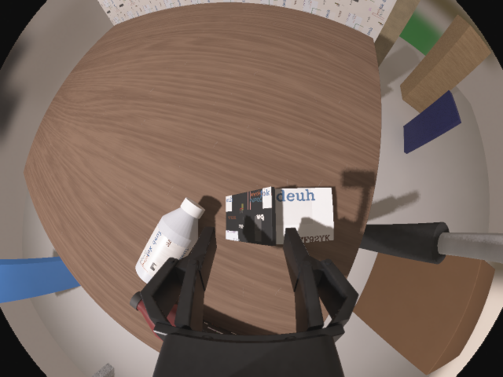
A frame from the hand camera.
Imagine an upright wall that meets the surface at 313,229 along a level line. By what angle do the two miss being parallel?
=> About 90 degrees.
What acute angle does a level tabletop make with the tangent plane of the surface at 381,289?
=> About 90 degrees.
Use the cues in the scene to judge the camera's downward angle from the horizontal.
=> About 79 degrees.
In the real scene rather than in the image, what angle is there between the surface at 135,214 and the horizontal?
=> About 0 degrees.
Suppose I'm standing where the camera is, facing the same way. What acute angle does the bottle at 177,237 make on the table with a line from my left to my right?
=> About 57 degrees.
